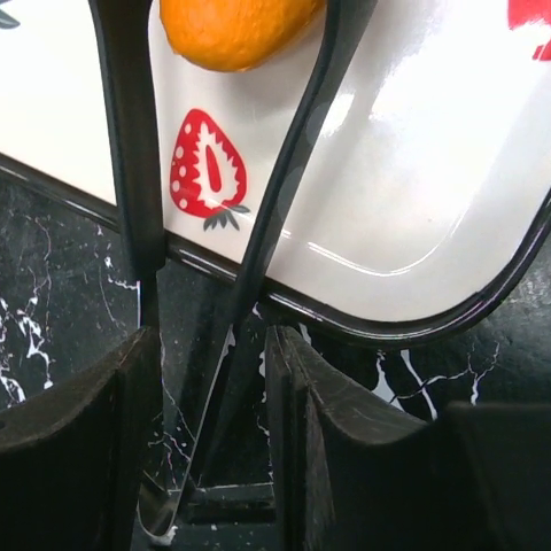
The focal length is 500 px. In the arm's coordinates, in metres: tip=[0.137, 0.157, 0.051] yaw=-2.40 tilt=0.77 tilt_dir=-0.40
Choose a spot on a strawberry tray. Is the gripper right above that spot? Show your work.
Strawberry tray: pixel (475, 106)
Where the gripper would land: (252, 308)
Error right in the picture ≈ 0.070 m
Error up in the picture ≈ 0.069 m
Picture right, in the arm's axes = (cos(yaw), sin(yaw)) = (cos(-2.40), sin(-2.40)) = (-0.737, -0.675)
Picture up, in the arm's axes = (-sin(yaw), cos(yaw)) = (0.675, -0.737)
Move = error right · picture right + error up · picture up = 0.070 · (-0.737, -0.675) + 0.069 · (0.675, -0.737) = (-0.005, -0.098) m
Target = tip + move = (0.137, 0.157) + (-0.005, -0.098) = (0.132, 0.059) m
Distance to move = √((-0.005)² + (-0.098)²) = 0.098 m
Lined up (within 0.02 m)? 0.098 ≥ 0.02, so no
